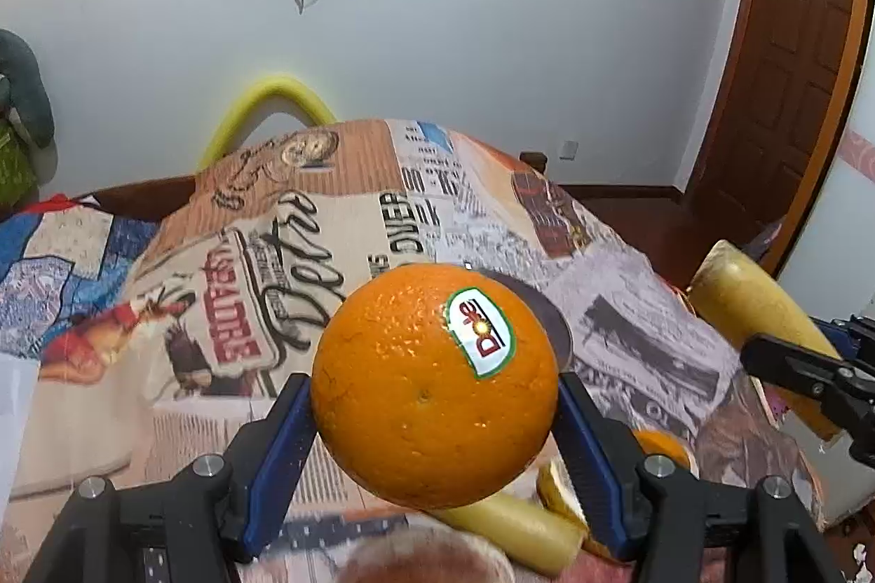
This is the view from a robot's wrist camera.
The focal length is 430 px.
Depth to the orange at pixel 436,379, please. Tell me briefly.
The depth of the orange at pixel 436,379 is 0.090 m.
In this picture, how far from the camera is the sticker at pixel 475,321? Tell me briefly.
Measured from the camera, the sticker at pixel 475,321 is 0.096 m away.
